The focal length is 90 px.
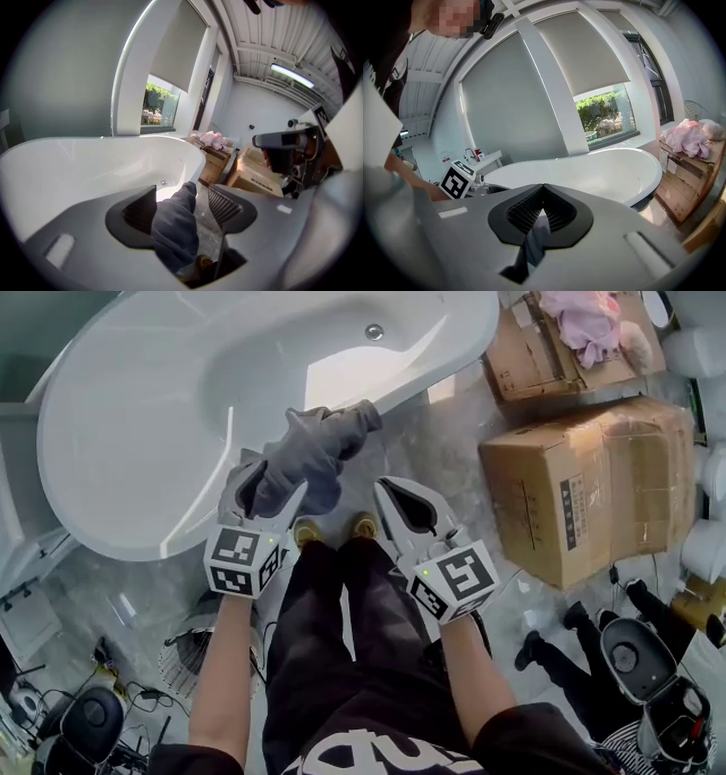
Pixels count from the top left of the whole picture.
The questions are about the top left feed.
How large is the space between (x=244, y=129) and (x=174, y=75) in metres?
2.948

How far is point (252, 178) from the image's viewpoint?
24.77 inches

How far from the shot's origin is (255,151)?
88.0 cm

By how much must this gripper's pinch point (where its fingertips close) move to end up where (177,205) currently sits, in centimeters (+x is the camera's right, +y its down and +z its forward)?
(-2.5, 11.3, 9.7)

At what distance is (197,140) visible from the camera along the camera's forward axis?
3.303 ft

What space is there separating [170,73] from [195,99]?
1.735 feet

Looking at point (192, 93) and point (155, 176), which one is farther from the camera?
point (192, 93)

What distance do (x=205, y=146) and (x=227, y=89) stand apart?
2.341 meters

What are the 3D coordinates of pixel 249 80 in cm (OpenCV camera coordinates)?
(215.0, -206.8, 195.0)

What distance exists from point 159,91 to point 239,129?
115.92 inches

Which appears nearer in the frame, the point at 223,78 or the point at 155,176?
the point at 155,176

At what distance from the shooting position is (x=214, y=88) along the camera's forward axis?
173.2cm

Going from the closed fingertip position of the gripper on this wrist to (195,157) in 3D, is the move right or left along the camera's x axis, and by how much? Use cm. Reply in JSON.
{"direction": "right", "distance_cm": 9.2}

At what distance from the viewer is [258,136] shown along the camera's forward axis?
0.124 metres

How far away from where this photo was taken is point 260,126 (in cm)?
236.6

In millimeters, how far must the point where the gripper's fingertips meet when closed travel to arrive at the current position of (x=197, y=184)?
1093

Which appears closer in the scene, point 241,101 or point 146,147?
point 146,147

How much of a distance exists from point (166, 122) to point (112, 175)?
113.1 centimetres

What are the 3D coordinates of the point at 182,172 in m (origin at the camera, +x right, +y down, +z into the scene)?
(-0.011, 0.275, 0.840)

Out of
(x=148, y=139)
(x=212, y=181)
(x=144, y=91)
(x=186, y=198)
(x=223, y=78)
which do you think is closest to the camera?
(x=186, y=198)

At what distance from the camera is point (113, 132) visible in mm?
609

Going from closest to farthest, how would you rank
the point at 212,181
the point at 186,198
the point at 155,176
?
the point at 186,198, the point at 155,176, the point at 212,181

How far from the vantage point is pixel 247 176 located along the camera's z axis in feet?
2.143

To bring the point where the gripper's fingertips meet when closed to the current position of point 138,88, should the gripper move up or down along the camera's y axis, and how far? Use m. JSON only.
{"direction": "up", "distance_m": 0.479}

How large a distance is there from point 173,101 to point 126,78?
96.6 cm

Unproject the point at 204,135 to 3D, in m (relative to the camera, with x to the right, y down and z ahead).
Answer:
(0.263, -0.119, 1.016)

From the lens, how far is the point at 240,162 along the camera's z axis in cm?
88.3
